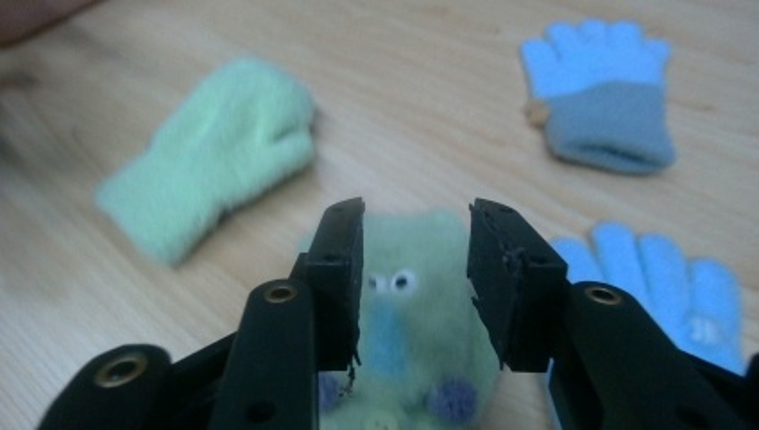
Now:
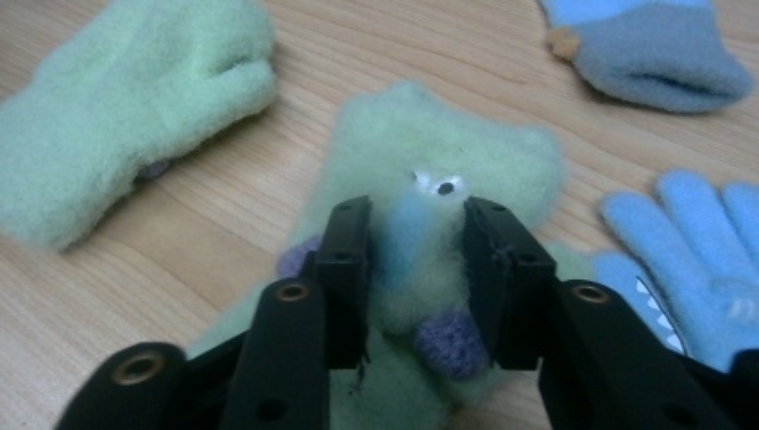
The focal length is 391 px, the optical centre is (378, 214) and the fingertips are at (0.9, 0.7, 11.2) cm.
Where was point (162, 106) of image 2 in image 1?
[237, 167]
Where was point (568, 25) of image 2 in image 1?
[543, 98]
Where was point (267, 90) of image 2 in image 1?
[307, 153]
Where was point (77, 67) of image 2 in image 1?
[181, 136]
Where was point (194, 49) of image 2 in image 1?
[258, 124]
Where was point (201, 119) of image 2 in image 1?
[263, 176]
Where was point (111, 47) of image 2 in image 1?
[203, 121]
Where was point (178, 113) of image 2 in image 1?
[248, 172]
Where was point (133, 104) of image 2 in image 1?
[219, 165]
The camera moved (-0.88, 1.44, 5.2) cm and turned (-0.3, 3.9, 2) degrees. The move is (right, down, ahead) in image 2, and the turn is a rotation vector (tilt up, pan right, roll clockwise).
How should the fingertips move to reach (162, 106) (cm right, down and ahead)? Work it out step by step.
Same point in image 1: (237, 167)
Lens distortion: small
With the camera's turn undone = (237, 167) rotated by (0.3, -3.9, -2) degrees = (204, 169)
Disparity in y = 169 − 106 = 63 px
Pixels from centre = 169 − 214 = -45 px
Depth = (focal length × move down − pixels from centre × move ahead) / disparity = (391 × 1.44 − (-45) × 5.2) / 63 = (563.04 − (-234)) / 63 = 797.04 / 63 = 12.7 cm
Right of the camera = (x − centre x) × depth / focal length = (162 − 378) × 12.7 / 391 = -7.0 cm
Down from the camera = (y − centre y) × depth / focal length = (106 − 214) × 12.7 / 391 = -3.5 cm
From the fingertips = (right, down, depth) − fingertips = (-7.0, -3.5, 12.7) − (0.9, 0.7, 11.2) = (-7.9, -4.2, 1.5) cm
Between the fingers? no
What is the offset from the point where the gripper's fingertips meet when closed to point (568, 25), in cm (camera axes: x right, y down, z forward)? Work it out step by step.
Same point in image 1: (543, 98)
Lens distortion: small
With the camera's turn undone = (543, 98) rotated by (0.3, -3.9, -2) degrees = (509, 94)
Disparity in y = 94 − 25 = 69 px
Pixels from centre = 94 − 214 = -120 px
Depth = (focal length × move down − pixels from centre × move ahead) / disparity = (391 × 1.44 − (-120) × 5.2) / 69 = (563.04 − (-624)) / 69 = 1187.04 / 69 = 17.2 cm
Right of the camera = (x − centre x) × depth / focal length = (568 − 378) × 17.2 / 391 = 8.4 cm
Down from the camera = (y − centre y) × depth / focal length = (25 − 214) × 17.2 / 391 = -8.3 cm
From the fingertips = (right, down, depth) − fingertips = (8.4, -8.3, 17.2) − (0.9, 0.7, 11.2) = (7.5, -9.0, 6.0) cm
Between the fingers? no
